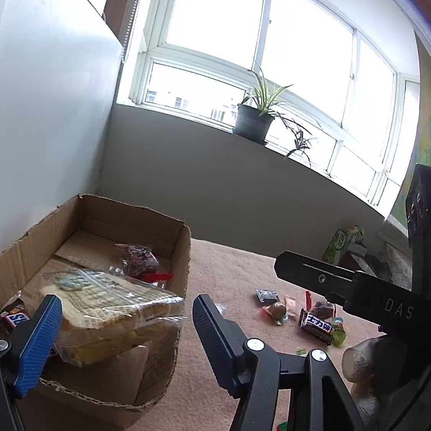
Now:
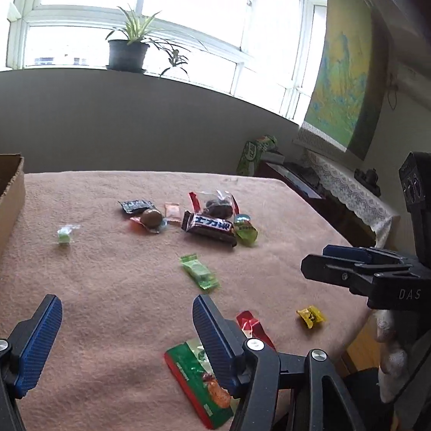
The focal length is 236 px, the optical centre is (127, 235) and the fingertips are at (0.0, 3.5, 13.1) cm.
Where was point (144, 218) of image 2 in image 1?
[273, 310]
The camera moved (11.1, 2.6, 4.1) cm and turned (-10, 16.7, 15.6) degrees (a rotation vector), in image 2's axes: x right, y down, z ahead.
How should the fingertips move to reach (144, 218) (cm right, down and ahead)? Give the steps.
Same point in image 1: (273, 310)
Lens distortion: too large to triangulate
Depth ≈ 29.4 cm
Right of the camera = (x − centre x) × depth / focal length = (144 − 127) × 29.4 / 236 = 2.1 cm
Down from the camera = (y − centre y) × depth / focal length = (218 − 235) × 29.4 / 236 = -2.1 cm
Offset = (right, down, depth) − fingertips = (2.1, -2.1, 29.4) − (0.0, 3.5, 13.1) = (2.1, -5.6, 16.3) cm
Would closing now pinch that exact spot? no
